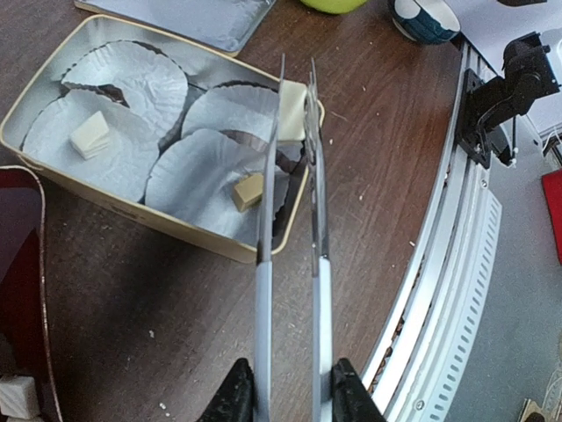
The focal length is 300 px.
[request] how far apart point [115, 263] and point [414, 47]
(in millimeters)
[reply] 446
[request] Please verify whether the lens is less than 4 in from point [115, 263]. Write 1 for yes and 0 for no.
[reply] 0
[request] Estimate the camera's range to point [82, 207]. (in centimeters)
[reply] 16.7
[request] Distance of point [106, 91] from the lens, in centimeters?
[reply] 17.0
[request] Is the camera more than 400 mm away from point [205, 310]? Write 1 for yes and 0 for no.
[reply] 0
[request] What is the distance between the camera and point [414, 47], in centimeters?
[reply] 35.5
